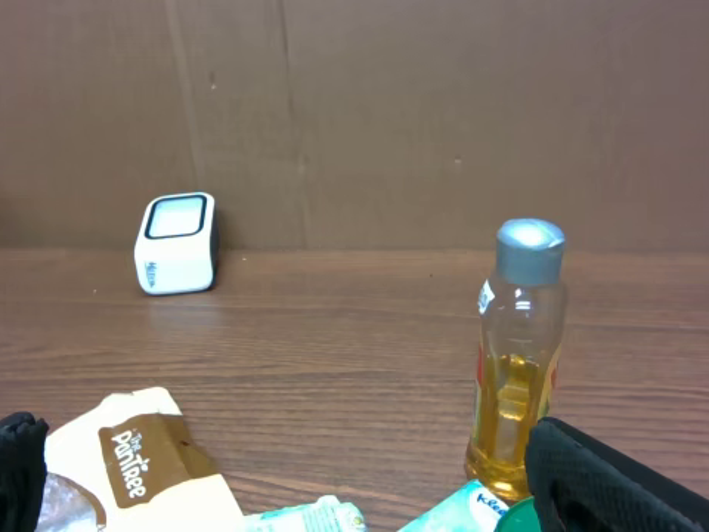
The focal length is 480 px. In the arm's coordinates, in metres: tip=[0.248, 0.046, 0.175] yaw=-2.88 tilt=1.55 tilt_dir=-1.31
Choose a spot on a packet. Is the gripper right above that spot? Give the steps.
Packet: at (135, 481)
Going straight down, the gripper lands: below the image
Error right in the image ≈ -0.120 m
Error up in the image ≈ 0.141 m
Image right, in the arm's axes = (cos(yaw), sin(yaw)) = (cos(-2.88), sin(-2.88)) = (-0.966, -0.259)
Image up, in the arm's axes = (-sin(yaw), cos(yaw)) = (0.259, -0.966)
Move = error right × image right + error up × image up = -0.120 × (-0.966, -0.259) + 0.141 × (0.259, -0.966) = (0.152, -0.105) m
Goal = tip + move = (0.248, 0.046) + (0.152, -0.105) = (0.400, -0.059) m
Distance to move = √(0.152² + (-0.105)²) = 0.185 m
Lined up (within 0.02 m)? 0.185 ≥ 0.02, so no
